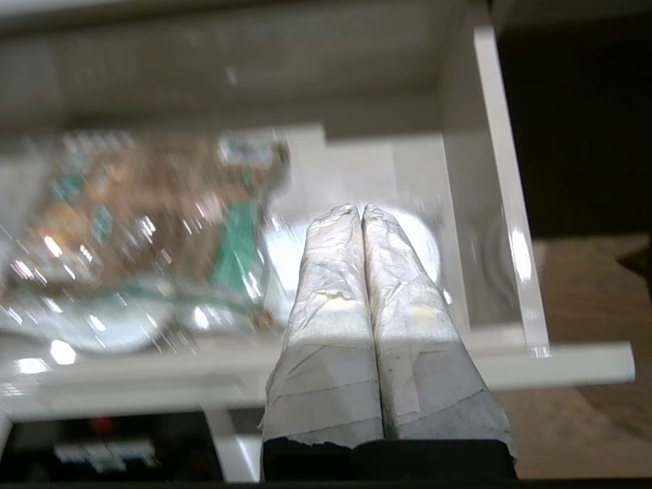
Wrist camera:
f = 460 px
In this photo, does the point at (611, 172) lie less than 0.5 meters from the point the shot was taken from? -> no
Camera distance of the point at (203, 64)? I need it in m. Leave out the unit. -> 0.431
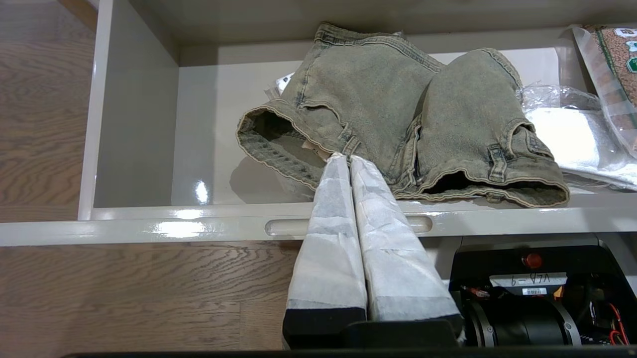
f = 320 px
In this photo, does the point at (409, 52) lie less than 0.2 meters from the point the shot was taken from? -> no
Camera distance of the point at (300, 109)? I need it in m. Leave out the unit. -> 0.407
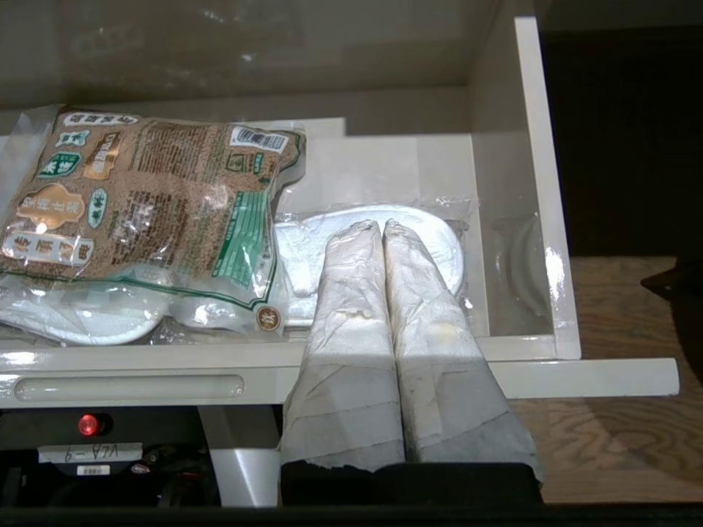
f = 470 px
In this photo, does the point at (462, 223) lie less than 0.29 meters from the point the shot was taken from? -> no
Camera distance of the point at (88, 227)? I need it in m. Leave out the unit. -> 0.400
